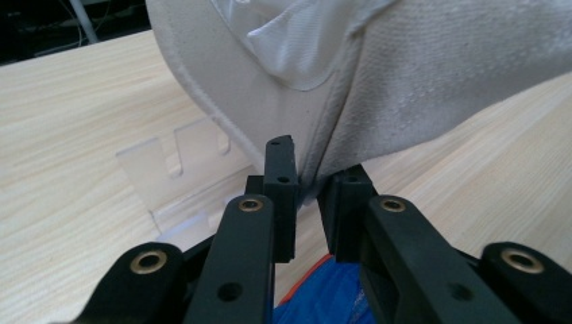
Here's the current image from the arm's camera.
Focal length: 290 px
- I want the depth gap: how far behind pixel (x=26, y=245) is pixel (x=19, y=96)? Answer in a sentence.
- The depth of pixel (x=19, y=96) minus the depth of pixel (x=26, y=245) comes out to 4.0 in.
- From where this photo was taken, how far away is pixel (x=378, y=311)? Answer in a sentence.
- The estimated depth of pixel (x=378, y=311) from the camera is 2.8 in.
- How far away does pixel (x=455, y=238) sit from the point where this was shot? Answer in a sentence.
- From where the picture was taken, pixel (x=455, y=238) is about 8.6 in away.
